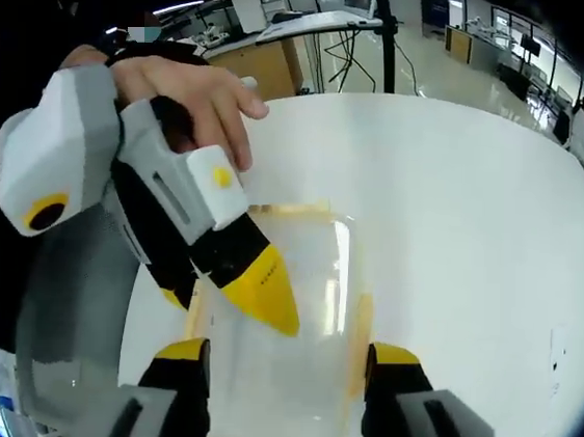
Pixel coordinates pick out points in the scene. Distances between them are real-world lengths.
pixel (x=327, y=414) to pixel (x=442, y=180) straight line = 0.294 m.
pixel (x=188, y=76) camera range = 0.090 m.
foreground pick, pixel (x=417, y=290) vs pixel (x=163, y=105) = Pixel (x=163, y=105).
pixel (x=327, y=414) minus pixel (x=187, y=349) depth = 0.048 m.
depth at pixel (x=298, y=132) = 0.331 m.
lens-to-pixel (x=442, y=180) distance = 0.234 m.
pixel (x=163, y=105) to pixel (x=187, y=349) straight line = 0.114 m.
real distance pixel (x=417, y=290) to pixel (x=298, y=132) = 0.278 m.
